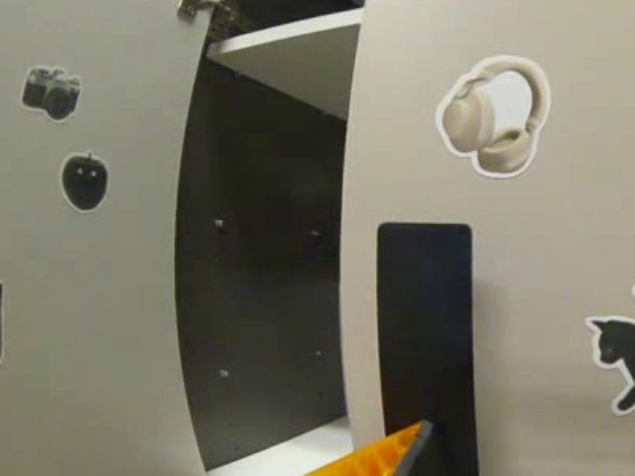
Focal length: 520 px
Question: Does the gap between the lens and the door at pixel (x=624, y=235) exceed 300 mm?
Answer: nope

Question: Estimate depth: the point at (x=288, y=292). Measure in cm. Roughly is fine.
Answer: 58 cm

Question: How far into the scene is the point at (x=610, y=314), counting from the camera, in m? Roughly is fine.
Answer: 0.19 m

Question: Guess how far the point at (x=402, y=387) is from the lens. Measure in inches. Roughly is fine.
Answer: 7 in

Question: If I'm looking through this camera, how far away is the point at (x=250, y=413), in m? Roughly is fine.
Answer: 0.53 m

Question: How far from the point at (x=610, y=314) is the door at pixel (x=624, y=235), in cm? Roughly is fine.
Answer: 4 cm

